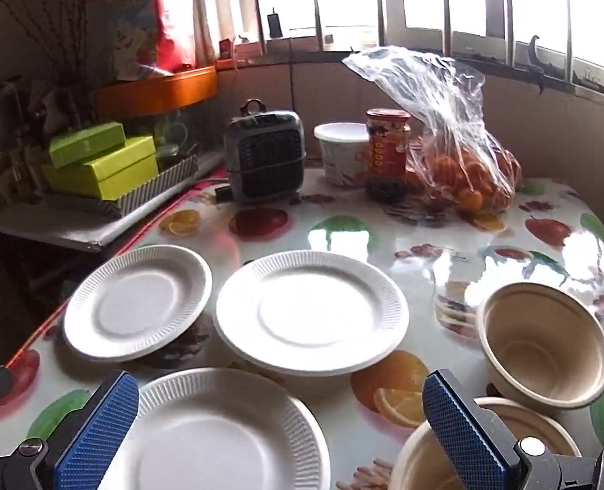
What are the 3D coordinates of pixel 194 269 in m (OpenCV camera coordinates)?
(-0.117, 0.026, 0.365)

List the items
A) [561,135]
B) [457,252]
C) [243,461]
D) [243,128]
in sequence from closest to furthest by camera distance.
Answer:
[243,461] → [457,252] → [243,128] → [561,135]

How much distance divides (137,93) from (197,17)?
0.269 metres

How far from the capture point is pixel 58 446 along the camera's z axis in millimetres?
58

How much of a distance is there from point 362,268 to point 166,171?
1.486 ft

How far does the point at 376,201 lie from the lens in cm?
51.7

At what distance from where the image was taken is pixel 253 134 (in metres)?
0.458

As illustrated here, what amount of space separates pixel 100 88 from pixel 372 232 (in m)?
0.736

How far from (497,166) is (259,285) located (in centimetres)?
40.0

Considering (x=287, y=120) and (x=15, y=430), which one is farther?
(x=287, y=120)

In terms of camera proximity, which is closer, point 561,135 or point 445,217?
point 445,217

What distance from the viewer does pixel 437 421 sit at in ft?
0.305

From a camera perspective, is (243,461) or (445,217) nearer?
(243,461)

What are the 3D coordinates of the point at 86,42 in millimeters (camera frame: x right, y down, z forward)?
(-598, -604, 722)

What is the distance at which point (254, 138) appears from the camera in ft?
1.520

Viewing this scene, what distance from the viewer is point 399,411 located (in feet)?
0.743

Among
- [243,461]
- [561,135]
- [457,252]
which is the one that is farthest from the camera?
[561,135]

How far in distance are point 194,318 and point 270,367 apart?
0.330ft

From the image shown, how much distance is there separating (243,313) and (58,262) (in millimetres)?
853

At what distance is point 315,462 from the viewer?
7.32 inches

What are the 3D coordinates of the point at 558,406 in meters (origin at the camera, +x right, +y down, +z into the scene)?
(0.170, 0.099, 0.160)

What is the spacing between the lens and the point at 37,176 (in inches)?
26.46

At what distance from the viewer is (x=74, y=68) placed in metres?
0.743
